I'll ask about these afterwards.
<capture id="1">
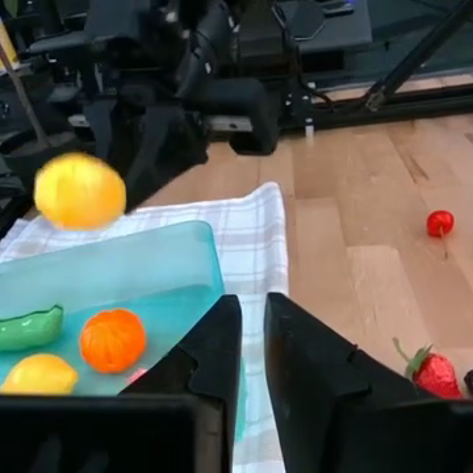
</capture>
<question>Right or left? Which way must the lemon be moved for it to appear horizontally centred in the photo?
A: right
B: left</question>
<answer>A</answer>
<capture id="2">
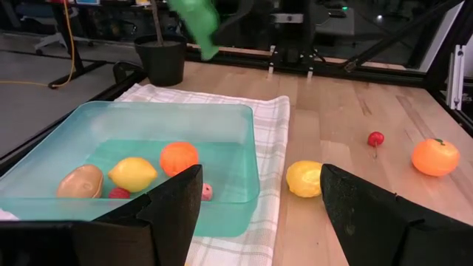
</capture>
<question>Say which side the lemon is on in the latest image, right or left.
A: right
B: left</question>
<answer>B</answer>
